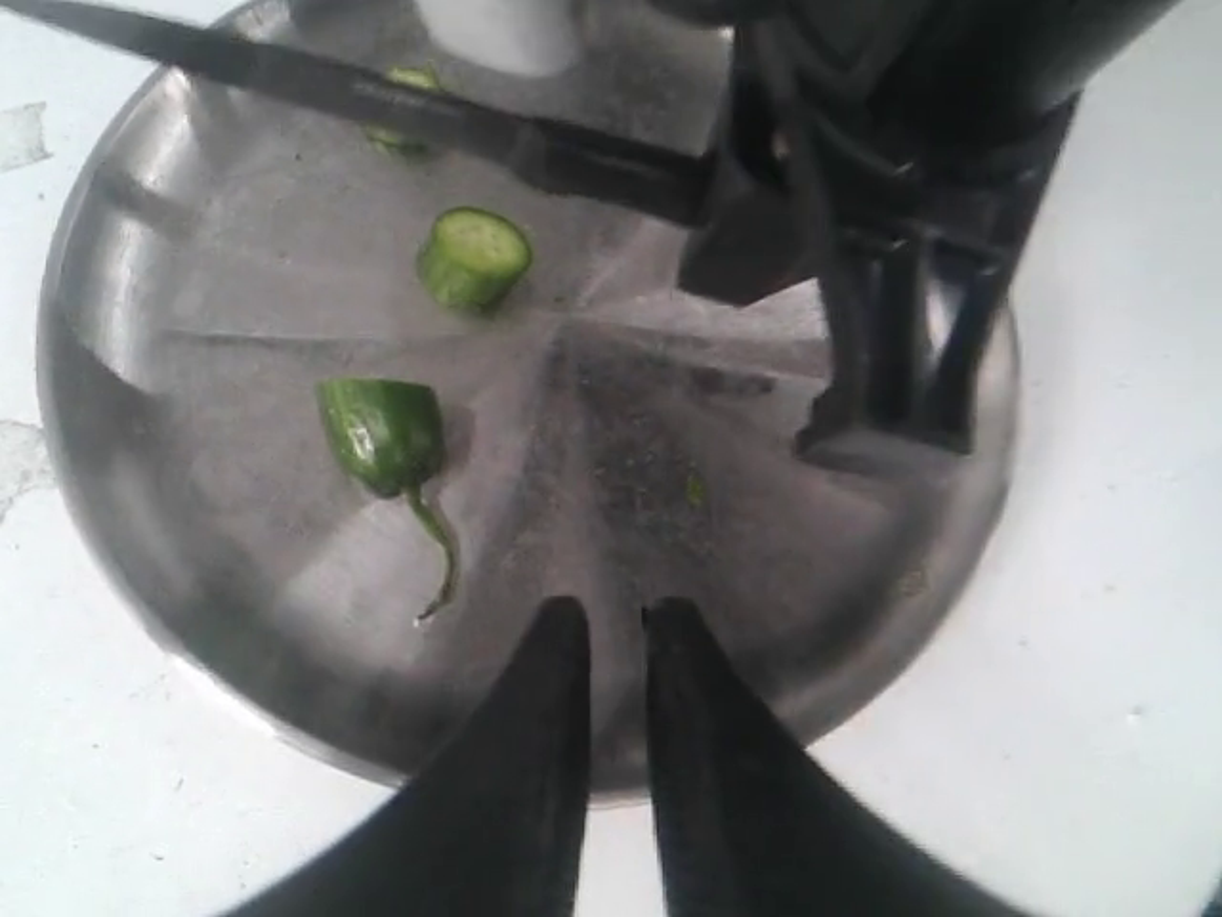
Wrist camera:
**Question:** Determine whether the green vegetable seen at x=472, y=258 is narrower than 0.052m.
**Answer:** Yes

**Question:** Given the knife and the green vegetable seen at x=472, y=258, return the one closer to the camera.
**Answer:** The knife

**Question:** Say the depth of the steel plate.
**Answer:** 0.256m

